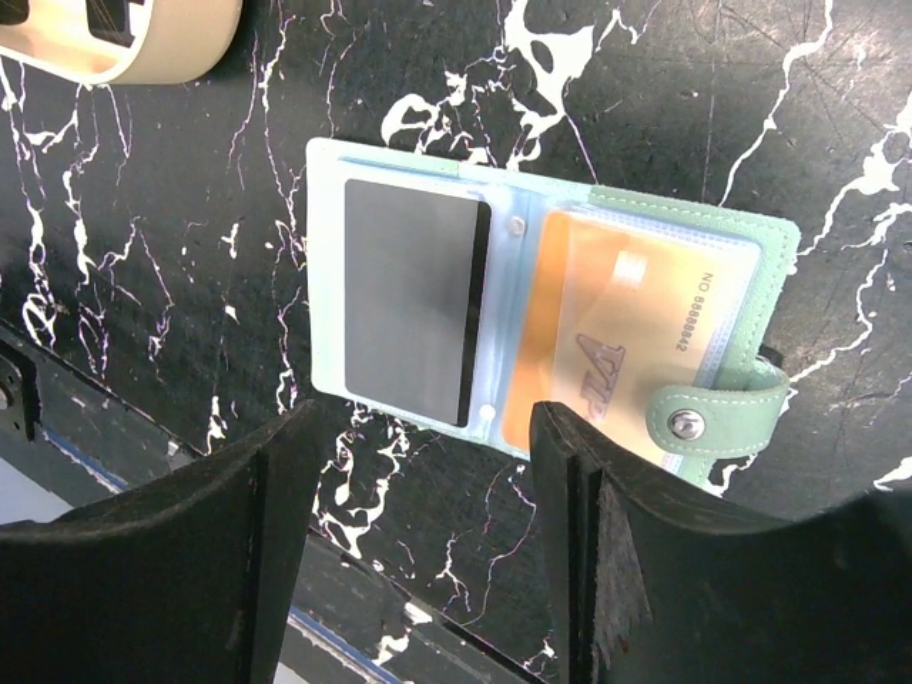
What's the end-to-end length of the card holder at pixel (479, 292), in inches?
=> 6.3 inches
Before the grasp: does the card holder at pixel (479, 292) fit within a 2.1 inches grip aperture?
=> No
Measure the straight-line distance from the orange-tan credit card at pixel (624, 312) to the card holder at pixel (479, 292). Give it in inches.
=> 1.9 inches
